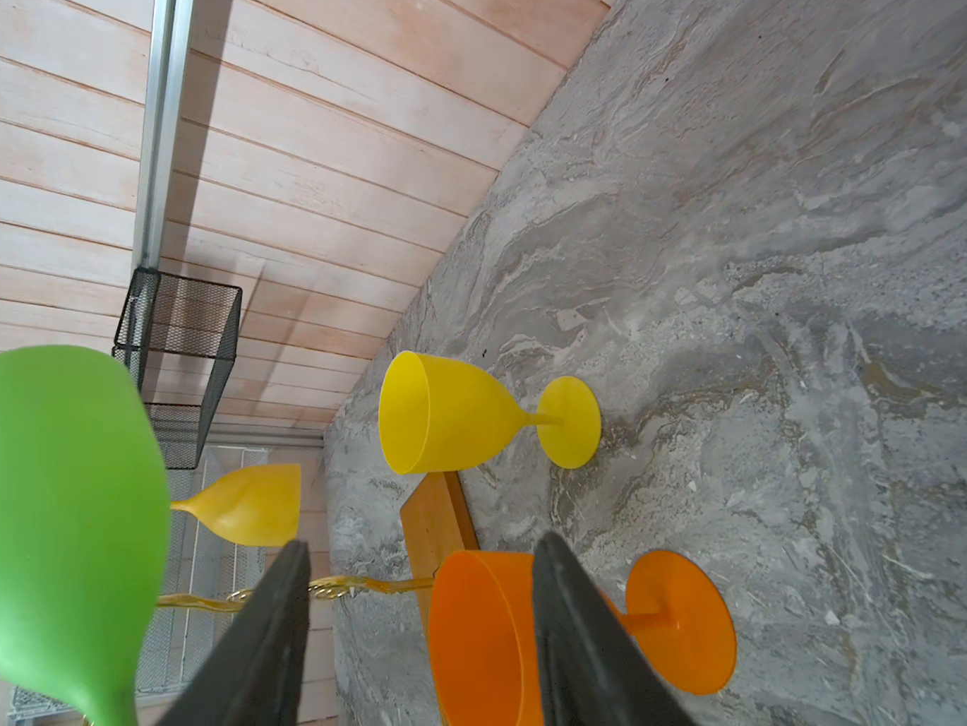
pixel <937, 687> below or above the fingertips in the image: below
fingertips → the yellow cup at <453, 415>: 23.9 cm
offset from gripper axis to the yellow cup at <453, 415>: right 2.5 cm and down 12.9 cm
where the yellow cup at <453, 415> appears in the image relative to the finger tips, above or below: above
